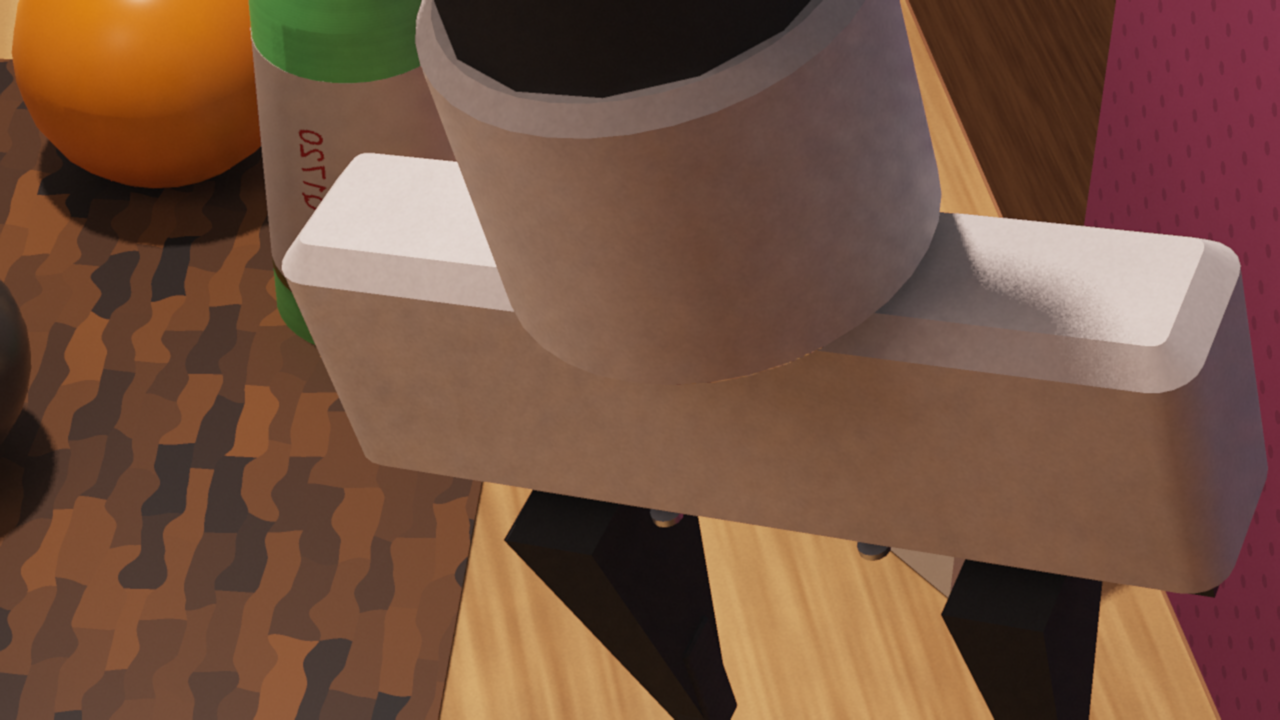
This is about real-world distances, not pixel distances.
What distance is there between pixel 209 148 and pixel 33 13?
0.202 feet

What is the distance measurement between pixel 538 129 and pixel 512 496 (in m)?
0.399

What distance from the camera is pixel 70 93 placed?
0.794 meters

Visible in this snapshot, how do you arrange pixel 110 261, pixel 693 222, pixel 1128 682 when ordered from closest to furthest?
1. pixel 693 222
2. pixel 1128 682
3. pixel 110 261

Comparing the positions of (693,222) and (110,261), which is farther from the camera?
(110,261)

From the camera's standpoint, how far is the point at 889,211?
37.0cm

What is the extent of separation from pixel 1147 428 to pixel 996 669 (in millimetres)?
66

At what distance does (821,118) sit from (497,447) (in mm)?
99

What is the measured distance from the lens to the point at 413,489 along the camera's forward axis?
741 millimetres

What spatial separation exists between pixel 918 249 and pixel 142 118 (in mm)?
452

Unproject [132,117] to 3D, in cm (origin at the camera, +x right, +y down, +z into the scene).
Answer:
(-14.1, -6.8, 79.2)

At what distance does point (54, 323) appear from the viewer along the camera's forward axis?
791mm

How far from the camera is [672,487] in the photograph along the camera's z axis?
1.375 ft

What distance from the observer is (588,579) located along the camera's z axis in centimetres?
44.5

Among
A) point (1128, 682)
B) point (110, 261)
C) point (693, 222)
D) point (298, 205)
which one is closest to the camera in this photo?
point (693, 222)

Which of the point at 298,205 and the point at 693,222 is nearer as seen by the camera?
the point at 693,222

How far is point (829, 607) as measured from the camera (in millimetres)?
713

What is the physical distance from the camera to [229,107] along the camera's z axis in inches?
31.51

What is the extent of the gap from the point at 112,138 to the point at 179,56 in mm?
31

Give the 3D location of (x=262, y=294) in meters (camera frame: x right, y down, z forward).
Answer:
(-0.106, -0.018, 0.801)

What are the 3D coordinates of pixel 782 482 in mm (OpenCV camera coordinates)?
(20, 18, 407)

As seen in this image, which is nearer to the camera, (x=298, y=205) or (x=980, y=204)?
(x=298, y=205)

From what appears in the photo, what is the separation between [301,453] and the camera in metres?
0.751
